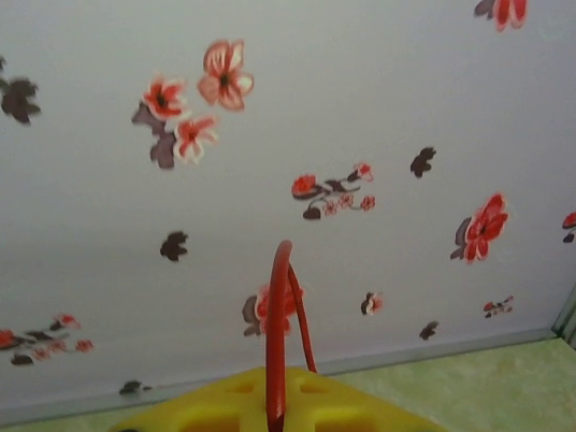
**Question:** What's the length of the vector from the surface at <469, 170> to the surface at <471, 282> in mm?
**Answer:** 210 millimetres.

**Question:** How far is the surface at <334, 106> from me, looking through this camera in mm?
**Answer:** 484 millimetres.

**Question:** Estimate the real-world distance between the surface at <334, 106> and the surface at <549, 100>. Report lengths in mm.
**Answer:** 307 millimetres.

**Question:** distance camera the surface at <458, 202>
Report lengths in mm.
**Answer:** 608 millimetres.

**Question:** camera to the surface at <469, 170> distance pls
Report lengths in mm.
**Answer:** 587 millimetres.

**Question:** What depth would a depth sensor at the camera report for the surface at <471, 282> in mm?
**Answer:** 697 millimetres.

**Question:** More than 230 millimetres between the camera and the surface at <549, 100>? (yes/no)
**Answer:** Yes.

